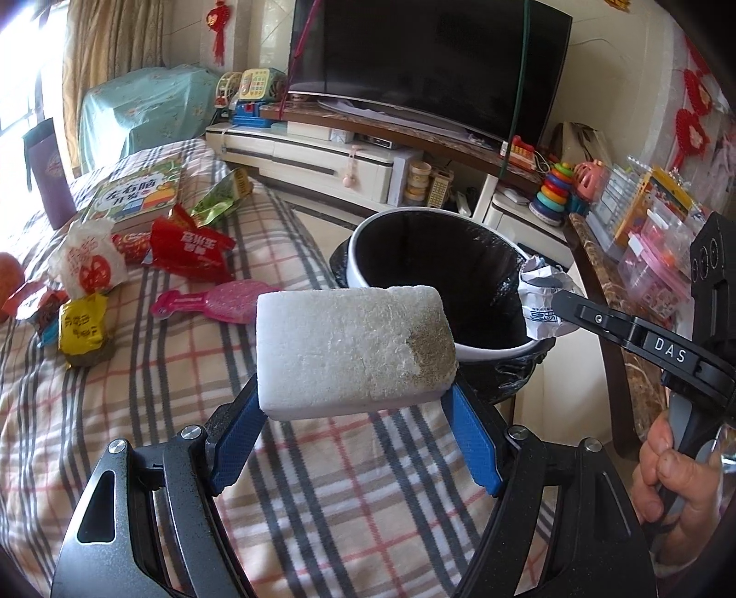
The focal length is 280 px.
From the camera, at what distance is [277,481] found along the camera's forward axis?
134 mm

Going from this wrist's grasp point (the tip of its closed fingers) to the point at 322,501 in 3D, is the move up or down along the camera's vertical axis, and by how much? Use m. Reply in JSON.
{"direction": "down", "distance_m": 0.077}

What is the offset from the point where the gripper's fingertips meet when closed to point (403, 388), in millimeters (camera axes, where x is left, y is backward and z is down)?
(-18, 31, -3)

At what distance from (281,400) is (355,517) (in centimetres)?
9.6

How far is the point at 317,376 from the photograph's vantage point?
3.82 inches

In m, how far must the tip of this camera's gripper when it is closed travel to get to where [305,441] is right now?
0.059

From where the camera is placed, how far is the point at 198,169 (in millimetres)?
381

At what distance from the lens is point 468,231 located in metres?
0.317

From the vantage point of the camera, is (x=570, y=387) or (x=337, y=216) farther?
(x=337, y=216)

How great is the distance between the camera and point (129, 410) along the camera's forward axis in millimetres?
137

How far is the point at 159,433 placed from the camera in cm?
13.6

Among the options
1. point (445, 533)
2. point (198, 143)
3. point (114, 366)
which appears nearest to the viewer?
point (445, 533)

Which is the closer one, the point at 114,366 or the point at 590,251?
the point at 114,366

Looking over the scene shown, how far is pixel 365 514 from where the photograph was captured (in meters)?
0.127

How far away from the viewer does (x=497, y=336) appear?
30.3 centimetres

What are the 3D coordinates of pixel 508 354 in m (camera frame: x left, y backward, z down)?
(-0.109, -0.177, 0.036)

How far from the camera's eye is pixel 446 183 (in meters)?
1.029

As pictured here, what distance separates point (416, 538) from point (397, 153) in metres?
1.214

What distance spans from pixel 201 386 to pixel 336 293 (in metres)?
0.122

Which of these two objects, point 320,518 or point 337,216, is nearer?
point 320,518

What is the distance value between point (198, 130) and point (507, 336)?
1.831 metres

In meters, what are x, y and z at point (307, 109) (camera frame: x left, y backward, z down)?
(0.215, -1.084, -0.893)

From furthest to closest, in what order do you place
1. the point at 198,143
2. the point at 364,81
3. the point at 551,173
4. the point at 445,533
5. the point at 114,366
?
1. the point at 364,81
2. the point at 551,173
3. the point at 198,143
4. the point at 114,366
5. the point at 445,533

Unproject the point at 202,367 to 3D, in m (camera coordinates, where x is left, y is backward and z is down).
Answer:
(0.105, -0.173, 0.045)

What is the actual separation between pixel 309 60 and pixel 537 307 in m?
1.535

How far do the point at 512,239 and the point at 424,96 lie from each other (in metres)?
0.702

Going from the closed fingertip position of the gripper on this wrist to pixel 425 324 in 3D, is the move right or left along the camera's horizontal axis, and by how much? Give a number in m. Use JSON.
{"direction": "right", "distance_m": 0.029}
